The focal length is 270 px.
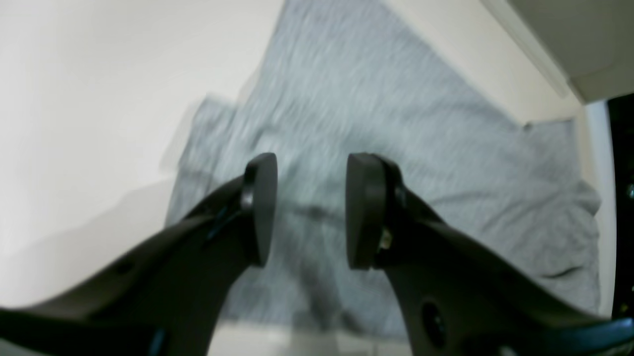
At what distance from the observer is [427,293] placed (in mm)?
74

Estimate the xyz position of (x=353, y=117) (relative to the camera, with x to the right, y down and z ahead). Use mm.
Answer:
(24, -48, 205)

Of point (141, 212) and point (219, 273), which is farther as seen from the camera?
point (141, 212)

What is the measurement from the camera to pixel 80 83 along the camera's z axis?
0.419 ft

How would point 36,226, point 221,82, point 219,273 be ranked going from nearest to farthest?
1. point 219,273
2. point 36,226
3. point 221,82

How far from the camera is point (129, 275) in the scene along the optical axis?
54 millimetres

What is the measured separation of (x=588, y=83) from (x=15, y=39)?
0.609 metres

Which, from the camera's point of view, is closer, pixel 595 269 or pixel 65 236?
pixel 65 236

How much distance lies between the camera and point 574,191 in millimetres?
363

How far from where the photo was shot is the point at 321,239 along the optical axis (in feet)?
0.600

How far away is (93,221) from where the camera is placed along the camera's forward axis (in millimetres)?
126

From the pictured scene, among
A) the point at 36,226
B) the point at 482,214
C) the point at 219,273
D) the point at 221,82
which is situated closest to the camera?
the point at 219,273

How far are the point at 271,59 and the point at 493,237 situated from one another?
269 mm

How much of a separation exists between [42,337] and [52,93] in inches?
5.36

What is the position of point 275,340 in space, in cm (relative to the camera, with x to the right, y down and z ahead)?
(-2.8, 9.7, 16.3)

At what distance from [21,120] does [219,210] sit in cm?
11.3

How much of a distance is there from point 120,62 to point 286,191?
0.111 metres

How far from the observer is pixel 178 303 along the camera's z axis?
0.209ft

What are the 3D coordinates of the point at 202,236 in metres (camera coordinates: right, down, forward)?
(-0.032, 0.015, 0.072)

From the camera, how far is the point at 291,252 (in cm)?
17.2

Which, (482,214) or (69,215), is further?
(482,214)

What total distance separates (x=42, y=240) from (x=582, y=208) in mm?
543

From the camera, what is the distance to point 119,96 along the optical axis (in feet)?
0.442
